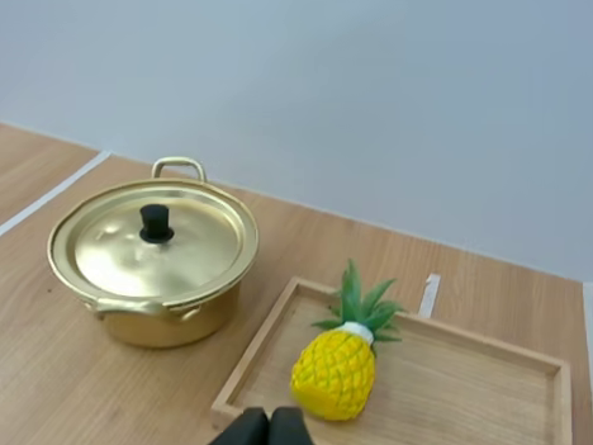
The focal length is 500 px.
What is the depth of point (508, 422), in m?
0.397
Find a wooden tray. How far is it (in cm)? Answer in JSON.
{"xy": [464, 429], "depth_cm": 39.0}
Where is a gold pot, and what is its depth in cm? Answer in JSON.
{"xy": [156, 252], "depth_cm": 40.2}
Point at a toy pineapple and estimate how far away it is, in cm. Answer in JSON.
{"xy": [333, 372], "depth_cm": 34.8}
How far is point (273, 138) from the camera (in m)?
0.557
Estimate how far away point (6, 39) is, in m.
0.586
